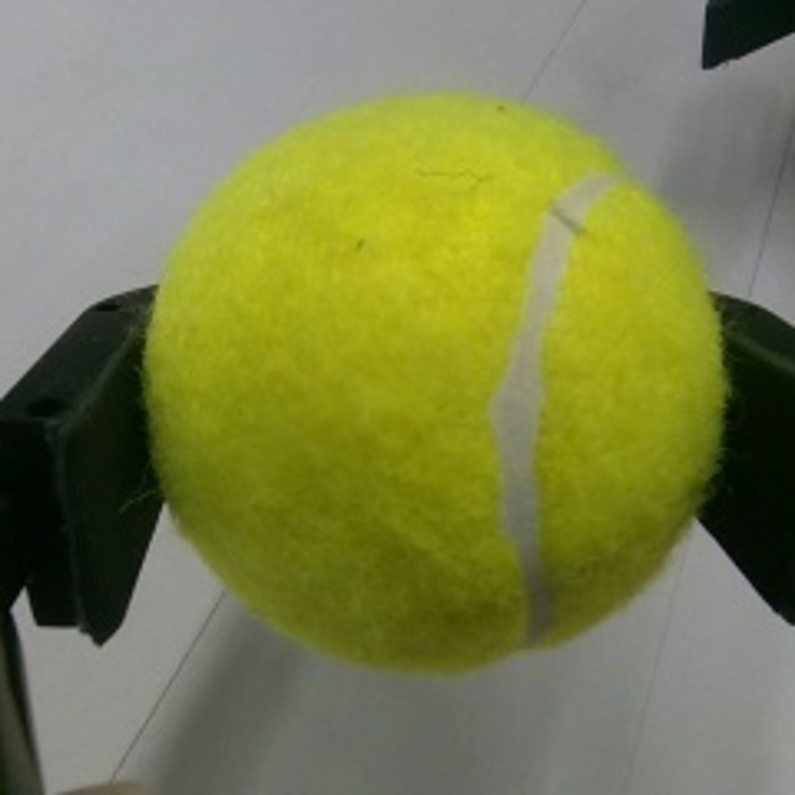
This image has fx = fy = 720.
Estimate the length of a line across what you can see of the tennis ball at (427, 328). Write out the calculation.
Actual size: about 5.2 cm
Opposite edges: (399, 101), (470, 666)
Apparent size = sqrt((470 - 399)^2 + (666 - 101)^2) = 569 px
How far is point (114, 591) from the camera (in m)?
0.083
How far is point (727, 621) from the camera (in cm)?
17.0
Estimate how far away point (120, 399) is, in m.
0.084
